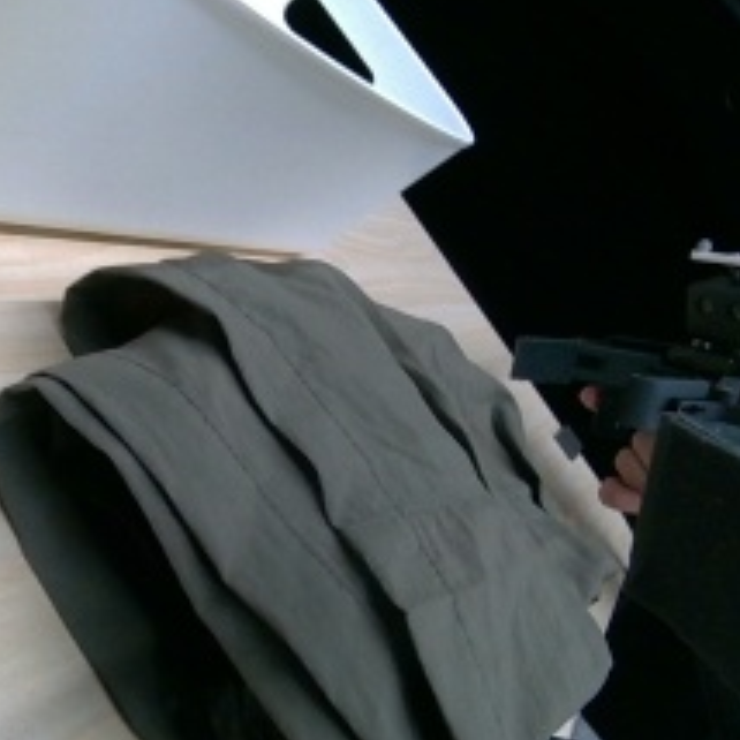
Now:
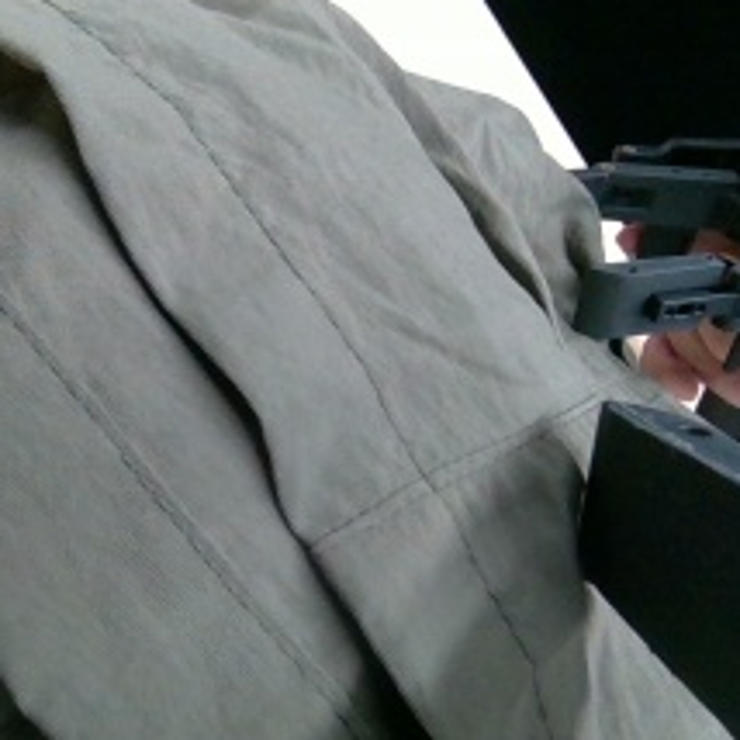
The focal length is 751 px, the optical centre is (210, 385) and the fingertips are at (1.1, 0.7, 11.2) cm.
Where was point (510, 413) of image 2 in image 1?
[439, 486]
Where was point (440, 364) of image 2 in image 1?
[402, 460]
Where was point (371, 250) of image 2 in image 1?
[365, 404]
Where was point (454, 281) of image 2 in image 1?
[403, 423]
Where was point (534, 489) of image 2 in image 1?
[456, 523]
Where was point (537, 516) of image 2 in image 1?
[453, 539]
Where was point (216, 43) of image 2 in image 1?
[279, 297]
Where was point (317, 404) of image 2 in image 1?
[343, 470]
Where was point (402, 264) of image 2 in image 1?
[381, 411]
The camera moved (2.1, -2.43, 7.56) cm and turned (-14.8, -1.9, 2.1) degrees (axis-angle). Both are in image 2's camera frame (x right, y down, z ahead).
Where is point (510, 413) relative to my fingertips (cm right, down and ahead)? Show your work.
In image 1: (439, 486)
Lens distortion: small
Without the rotation = (439, 486) rotated by (14.8, 1.9, -2.1) degrees = (467, 282)
Shift in y = 282 − 413 = -131 px
Pixels from centre = 282 − 385 = -103 px
Depth = (focal length × move down − pixels from centre × move ahead) / shift = (751 × (-2.43) − (-103) × 7.56) / (-131) = (-1824.93 − (-778.68)) / (-131) = -1046.25 / (-131) = 8.0 cm
Right of the camera = (x − centre x) × depth / focal length = (510 − 210) × 8.0 / 751 = 3.2 cm
Down from the camera = (y − centre y) × depth / focal length = (413 − 385) × 8.0 / 751 = 0.3 cm
Offset = (right, down, depth) − fingertips = (3.2, 0.3, 8.0) − (1.1, 0.7, 11.2) = (2.1, -0.4, -3.2) cm
Would closing now pinch that exact spot? maybe
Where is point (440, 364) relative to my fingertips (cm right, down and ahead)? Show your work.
In image 1: (402, 460)
Lens distortion: small
Without the rotation = (402, 460) rotated by (14.8, 1.9, -2.1) degrees = (430, 257)
Shift in y = 257 − 364 = -107 px
Pixels from centre = 257 − 385 = -128 px
Depth = (focal length × move down − pixels from centre × move ahead) / shift = (751 × (-2.43) − (-128) × 7.56) / (-107) = (-1824.93 − (-967.68)) / (-107) = -857.25 / (-107) = 8.0 cm
Right of the camera = (x − centre x) × depth / focal length = (440 − 210) × 8.0 / 751 = 2.5 cm
Down from the camera = (y − centre y) × depth / focal length = (364 − 385) × 8.0 / 751 = -0.2 cm
Offset = (right, down, depth) − fingertips = (2.5, -0.2, 8.0) − (1.1, 0.7, 11.2) = (1.4, -0.9, -3.2) cm
Would closing now pinch that exact spot? no
